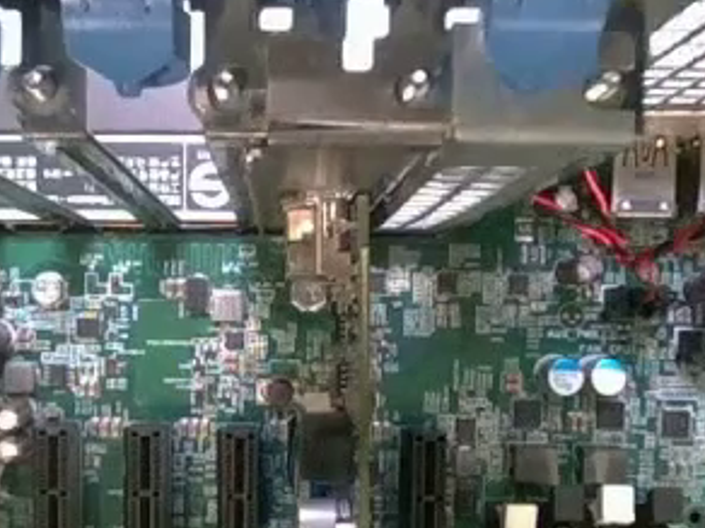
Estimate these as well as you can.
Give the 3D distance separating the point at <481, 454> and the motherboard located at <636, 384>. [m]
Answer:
That's roughly 0.038m.
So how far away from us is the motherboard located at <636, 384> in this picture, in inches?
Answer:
About 8.6in.
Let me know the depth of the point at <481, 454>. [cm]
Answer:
21.4cm or so.
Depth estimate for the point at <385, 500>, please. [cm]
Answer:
I'd say 21.1cm.
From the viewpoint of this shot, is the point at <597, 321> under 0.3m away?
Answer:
Yes.
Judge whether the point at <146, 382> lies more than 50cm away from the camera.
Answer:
No.
